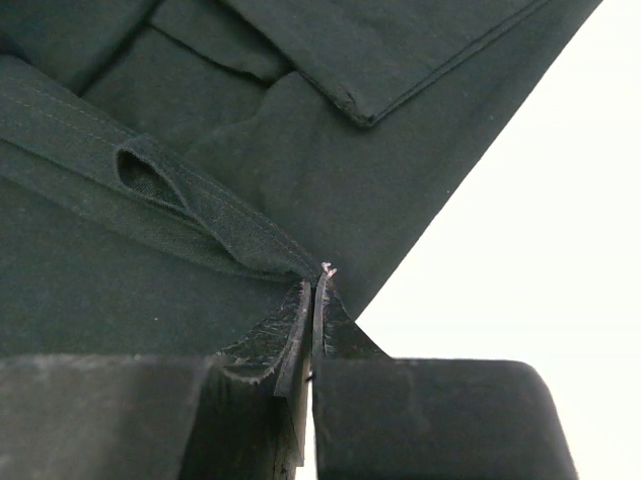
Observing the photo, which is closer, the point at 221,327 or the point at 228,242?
the point at 228,242

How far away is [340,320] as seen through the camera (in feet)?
0.329

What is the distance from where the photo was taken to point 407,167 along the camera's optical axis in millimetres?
205

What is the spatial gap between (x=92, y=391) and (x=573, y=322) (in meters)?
0.264

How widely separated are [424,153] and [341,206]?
52 mm

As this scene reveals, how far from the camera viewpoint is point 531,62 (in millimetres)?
208

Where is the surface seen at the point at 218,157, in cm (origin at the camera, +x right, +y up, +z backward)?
(-4.9, 4.0, -19.1)

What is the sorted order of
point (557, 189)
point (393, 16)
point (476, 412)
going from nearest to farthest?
point (476, 412) < point (393, 16) < point (557, 189)

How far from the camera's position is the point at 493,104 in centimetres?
20.8

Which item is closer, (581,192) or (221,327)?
(221,327)

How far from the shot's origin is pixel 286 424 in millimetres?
61

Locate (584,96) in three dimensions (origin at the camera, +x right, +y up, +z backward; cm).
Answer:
(15.2, 8.3, -22.3)

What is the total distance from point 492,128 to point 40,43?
0.725 feet

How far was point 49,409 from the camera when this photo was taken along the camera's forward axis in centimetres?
3.2

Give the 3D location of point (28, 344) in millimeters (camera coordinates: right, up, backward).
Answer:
(-135, -49, -186)

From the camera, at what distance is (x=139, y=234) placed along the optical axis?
0.604 feet

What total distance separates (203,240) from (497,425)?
166mm

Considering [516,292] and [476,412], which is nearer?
[476,412]

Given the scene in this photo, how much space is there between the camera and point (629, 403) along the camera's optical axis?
242 mm

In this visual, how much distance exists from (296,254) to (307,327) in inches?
2.96

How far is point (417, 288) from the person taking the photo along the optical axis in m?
0.218

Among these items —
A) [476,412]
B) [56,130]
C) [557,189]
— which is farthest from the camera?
[557,189]

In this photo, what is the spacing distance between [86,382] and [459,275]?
0.211 meters
